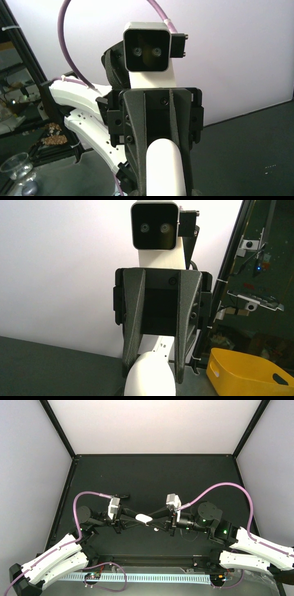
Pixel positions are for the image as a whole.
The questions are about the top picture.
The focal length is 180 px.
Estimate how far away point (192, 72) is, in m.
0.717
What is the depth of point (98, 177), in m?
0.616
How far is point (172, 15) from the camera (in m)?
0.617
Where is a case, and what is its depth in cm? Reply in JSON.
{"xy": [164, 174], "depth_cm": 10.2}
